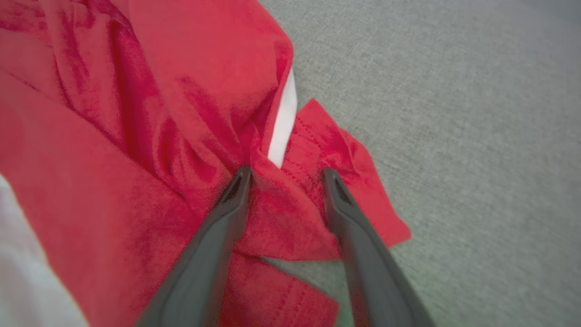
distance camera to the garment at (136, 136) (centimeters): 11
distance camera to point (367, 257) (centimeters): 7
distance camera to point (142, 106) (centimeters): 11
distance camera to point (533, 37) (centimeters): 15
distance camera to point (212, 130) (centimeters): 9
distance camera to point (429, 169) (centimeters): 10
